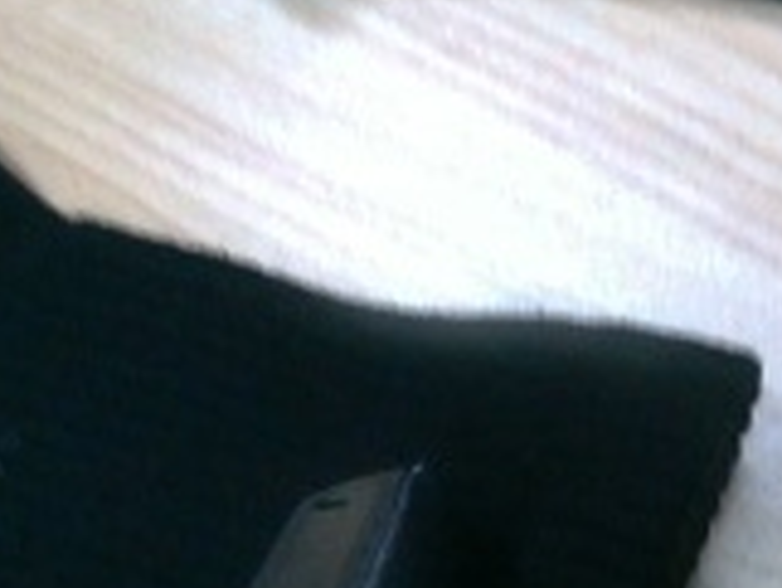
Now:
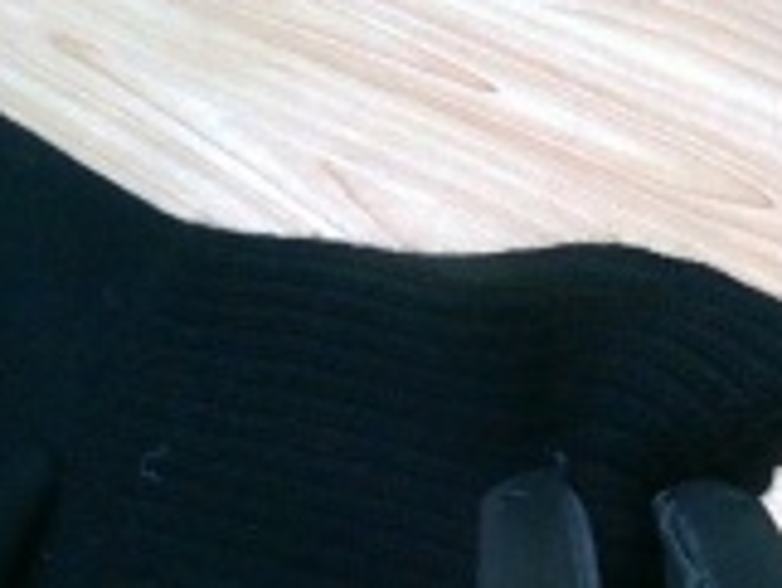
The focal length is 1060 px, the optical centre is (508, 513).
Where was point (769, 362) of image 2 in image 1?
moved
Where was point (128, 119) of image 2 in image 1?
out of view
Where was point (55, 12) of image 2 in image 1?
out of view
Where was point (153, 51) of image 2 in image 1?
out of view
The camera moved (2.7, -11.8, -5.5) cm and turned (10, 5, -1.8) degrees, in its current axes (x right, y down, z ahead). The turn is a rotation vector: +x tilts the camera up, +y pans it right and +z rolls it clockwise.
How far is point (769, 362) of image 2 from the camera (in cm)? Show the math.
In image 1: it moved, so can't triangulate
Depth by eye ≈ 10.6 cm
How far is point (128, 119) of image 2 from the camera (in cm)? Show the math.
In image 1: out of view, so can't triangulate
Depth by eye ≈ 33.6 cm
